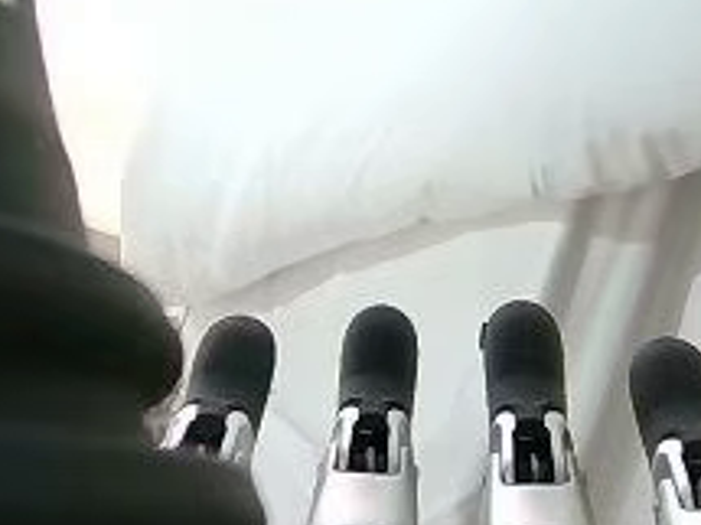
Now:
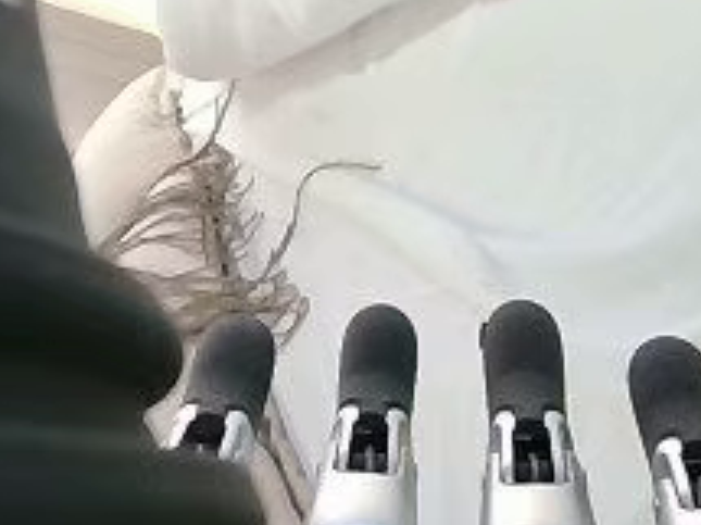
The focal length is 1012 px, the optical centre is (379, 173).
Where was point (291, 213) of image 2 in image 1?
hidden
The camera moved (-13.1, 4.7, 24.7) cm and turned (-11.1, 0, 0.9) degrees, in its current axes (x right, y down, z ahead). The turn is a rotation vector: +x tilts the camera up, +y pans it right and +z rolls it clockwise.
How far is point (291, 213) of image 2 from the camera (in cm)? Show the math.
In image 1: hidden, so can't triangulate
Depth ≈ 88.4 cm
